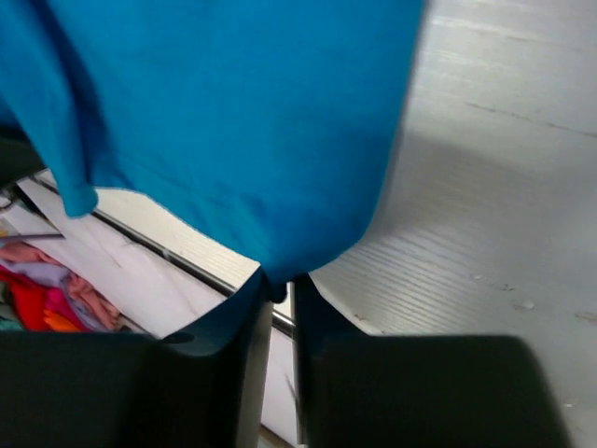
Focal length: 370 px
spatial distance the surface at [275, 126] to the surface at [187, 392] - 0.078 metres
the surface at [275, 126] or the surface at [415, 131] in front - The surface at [415, 131]
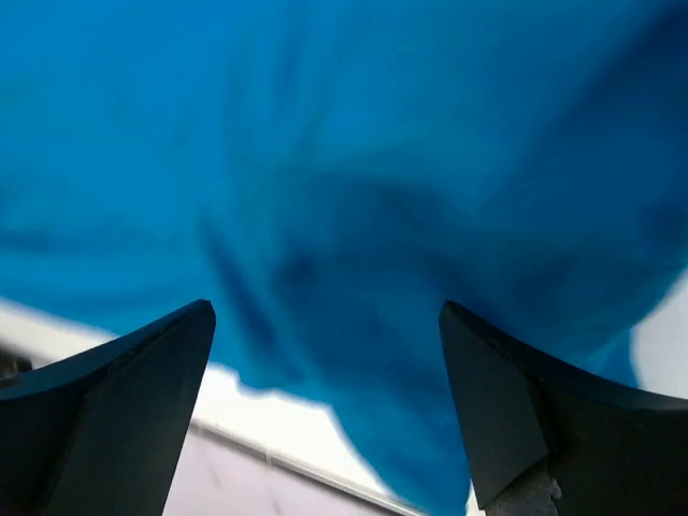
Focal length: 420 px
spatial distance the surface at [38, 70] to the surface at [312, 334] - 0.175 metres
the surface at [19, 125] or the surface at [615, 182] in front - The surface at [615, 182]
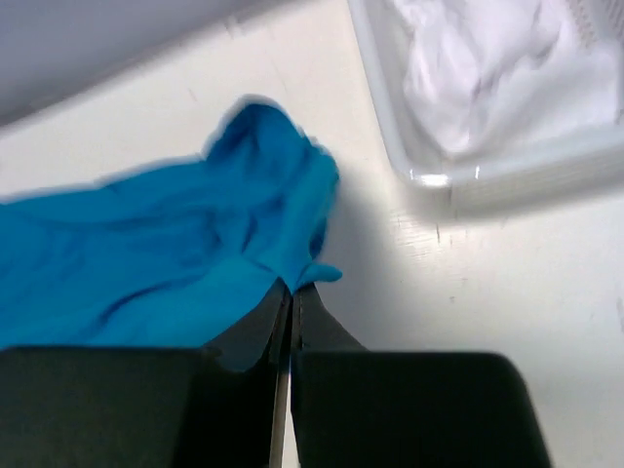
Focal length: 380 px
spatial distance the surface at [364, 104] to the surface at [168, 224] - 0.271 metres
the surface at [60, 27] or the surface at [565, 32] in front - The surface at [565, 32]
